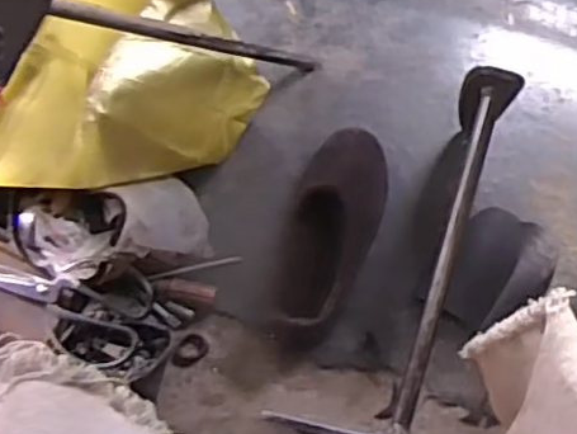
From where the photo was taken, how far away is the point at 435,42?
0.856 m

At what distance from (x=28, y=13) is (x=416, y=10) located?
481 mm

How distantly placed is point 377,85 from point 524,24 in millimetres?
182

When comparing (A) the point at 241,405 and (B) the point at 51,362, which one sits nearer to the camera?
(B) the point at 51,362

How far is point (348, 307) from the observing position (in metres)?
0.765

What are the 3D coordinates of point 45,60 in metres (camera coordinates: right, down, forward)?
(-0.182, -0.117, 0.620)

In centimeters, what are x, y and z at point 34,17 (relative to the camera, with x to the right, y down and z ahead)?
(-15.7, -12.4, 51.2)

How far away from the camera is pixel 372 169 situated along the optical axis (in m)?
0.797

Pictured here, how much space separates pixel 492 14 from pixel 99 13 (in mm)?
460

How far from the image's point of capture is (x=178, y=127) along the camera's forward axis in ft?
2.387

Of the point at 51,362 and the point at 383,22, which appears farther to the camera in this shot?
the point at 383,22

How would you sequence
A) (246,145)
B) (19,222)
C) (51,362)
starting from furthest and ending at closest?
(246,145) > (19,222) > (51,362)

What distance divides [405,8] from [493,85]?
0.205m

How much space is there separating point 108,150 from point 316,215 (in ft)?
0.661

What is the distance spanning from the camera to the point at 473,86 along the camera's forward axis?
731mm

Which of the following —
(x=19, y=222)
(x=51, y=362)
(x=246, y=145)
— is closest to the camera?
(x=51, y=362)

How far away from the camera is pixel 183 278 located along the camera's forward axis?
78.3 centimetres

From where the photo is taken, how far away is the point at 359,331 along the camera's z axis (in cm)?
76.4

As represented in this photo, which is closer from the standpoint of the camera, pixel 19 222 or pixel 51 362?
pixel 51 362

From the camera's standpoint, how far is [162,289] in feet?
2.510

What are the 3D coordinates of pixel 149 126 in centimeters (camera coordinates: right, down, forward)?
(-12.0, -7.8, 70.7)

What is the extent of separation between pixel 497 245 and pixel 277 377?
0.254 meters

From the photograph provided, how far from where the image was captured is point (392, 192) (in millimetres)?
800
